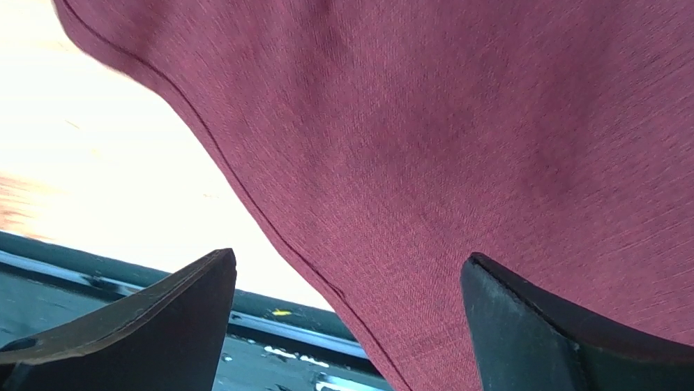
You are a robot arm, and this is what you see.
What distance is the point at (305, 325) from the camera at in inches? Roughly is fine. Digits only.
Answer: 10
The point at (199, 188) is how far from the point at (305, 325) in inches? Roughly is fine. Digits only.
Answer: 4
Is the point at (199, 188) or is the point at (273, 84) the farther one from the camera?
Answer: point at (199, 188)
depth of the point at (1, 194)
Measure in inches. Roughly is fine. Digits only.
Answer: 11
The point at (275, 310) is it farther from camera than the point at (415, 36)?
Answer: yes
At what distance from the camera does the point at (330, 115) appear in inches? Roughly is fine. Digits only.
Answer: 7
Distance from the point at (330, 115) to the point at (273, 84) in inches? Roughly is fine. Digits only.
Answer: 1
